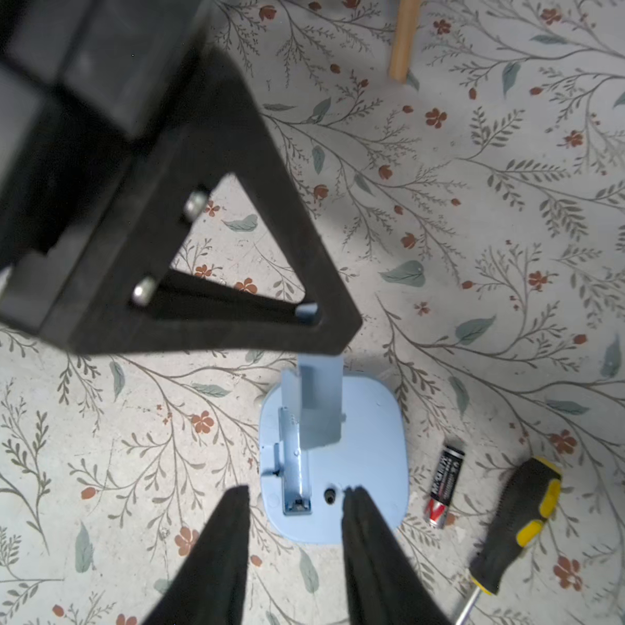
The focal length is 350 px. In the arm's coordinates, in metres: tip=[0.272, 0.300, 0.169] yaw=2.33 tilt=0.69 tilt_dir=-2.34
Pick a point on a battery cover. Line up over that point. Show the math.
Battery cover: pixel (321, 403)
Going straight down, the gripper lands at: (308, 436)
Gap right in the image ≈ 0.006 m
Gap up in the image ≈ 0.025 m
Image right, in the arm's axes = (cos(yaw), sin(yaw)) = (cos(2.33), sin(2.33)) = (-0.688, 0.725)
Image up, in the arm's axes = (-sin(yaw), cos(yaw)) = (-0.725, -0.688)
Move = gap right × image right + gap up × image up = 0.006 × (-0.688, 0.725) + 0.025 × (-0.725, -0.688) = (-0.022, -0.013) m
Target = tip + move = (0.272, 0.300) + (-0.022, -0.013) = (0.250, 0.287) m
Distance to move = √((-0.022)² + (-0.013)²) = 0.026 m
Lined up already (within 0.02 m)? 0.026 ≥ 0.02, so no
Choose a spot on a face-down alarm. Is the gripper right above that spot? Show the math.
Face-down alarm: pixel (372, 433)
Going straight down, the gripper lands at: (308, 436)
Gap right in the image ≈ 0.038 m
Gap up in the image ≈ 0.007 m
Image right, in the arm's axes = (cos(yaw), sin(yaw)) = (cos(2.33), sin(2.33)) = (-0.688, 0.725)
Image up, in the arm's axes = (-sin(yaw), cos(yaw)) = (-0.725, -0.688)
Move = gap right × image right + gap up × image up = 0.038 × (-0.688, 0.725) + 0.007 × (-0.725, -0.688) = (-0.031, 0.023) m
Target = tip + move = (0.272, 0.300) + (-0.031, 0.023) = (0.241, 0.323) m
Distance to move = √((-0.031)² + 0.023²) = 0.039 m
Lined up (within 0.02 m)? 0.039 ≥ 0.02, so no
